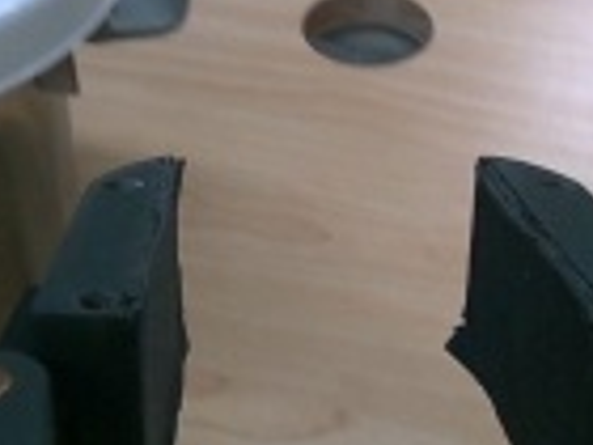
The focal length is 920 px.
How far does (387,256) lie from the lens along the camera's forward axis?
275mm

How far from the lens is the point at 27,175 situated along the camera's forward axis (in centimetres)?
29.2

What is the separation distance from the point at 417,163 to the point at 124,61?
11.6 centimetres

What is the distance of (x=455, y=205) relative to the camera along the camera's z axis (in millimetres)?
288

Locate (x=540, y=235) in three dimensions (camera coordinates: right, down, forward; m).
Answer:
(0.022, 0.001, 0.085)

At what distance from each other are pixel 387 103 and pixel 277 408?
12.3 centimetres

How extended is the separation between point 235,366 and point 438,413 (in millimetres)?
55

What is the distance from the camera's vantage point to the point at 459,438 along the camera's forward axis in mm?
236

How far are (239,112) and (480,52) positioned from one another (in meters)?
0.09

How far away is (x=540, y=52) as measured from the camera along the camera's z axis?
1.103 ft

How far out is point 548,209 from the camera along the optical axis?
0.293ft

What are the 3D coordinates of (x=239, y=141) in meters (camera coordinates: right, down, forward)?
(-0.020, -0.027, 0.307)

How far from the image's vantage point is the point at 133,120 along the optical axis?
31.5 centimetres

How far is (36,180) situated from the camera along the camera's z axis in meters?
0.29

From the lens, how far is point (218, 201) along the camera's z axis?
0.29 m

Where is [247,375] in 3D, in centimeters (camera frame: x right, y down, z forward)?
(-1.3, 4.1, 24.9)
